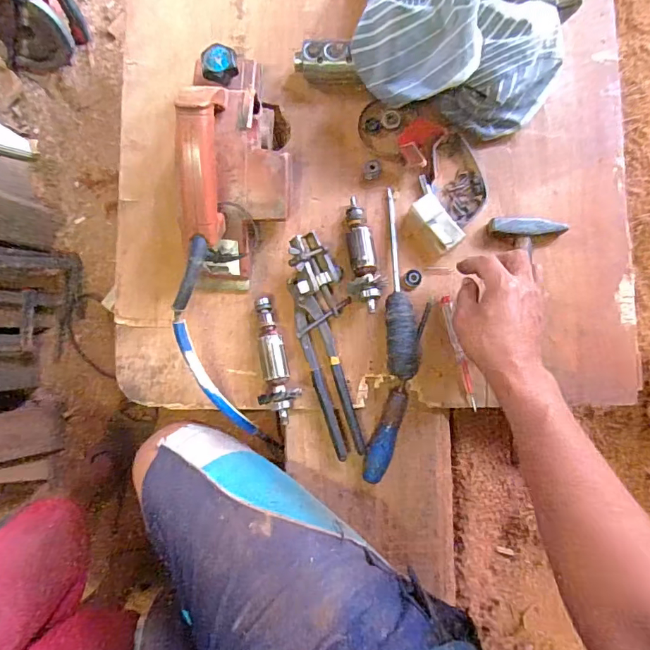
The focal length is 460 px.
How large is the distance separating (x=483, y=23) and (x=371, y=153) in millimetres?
179

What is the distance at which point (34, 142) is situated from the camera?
131.3 centimetres

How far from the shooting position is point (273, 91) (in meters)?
0.598

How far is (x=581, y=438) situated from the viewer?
1.321 feet

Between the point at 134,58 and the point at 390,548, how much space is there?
0.691m

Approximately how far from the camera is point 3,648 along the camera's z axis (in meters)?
0.644

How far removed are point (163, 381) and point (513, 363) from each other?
39.4 centimetres

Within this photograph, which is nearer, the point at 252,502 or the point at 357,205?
the point at 252,502

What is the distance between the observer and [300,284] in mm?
531

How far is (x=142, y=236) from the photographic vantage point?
1.882 feet

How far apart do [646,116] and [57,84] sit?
4.999 feet

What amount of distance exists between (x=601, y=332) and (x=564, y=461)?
9.39 inches

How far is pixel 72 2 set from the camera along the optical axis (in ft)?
4.208

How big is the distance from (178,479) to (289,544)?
0.140 m

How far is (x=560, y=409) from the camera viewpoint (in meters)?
0.415

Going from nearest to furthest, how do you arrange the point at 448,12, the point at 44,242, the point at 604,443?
the point at 448,12, the point at 604,443, the point at 44,242

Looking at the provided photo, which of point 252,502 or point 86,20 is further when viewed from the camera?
point 86,20

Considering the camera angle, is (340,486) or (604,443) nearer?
(340,486)

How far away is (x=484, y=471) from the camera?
0.627 m

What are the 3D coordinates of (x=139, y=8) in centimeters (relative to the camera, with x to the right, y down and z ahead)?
(-24.5, -41.7, 61.1)

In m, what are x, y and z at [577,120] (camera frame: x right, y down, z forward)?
(0.325, -0.264, 0.597)

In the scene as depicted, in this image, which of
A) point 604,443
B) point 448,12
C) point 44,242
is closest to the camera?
point 448,12

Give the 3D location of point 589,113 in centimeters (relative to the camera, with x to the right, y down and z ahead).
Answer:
(34.1, -27.2, 59.7)
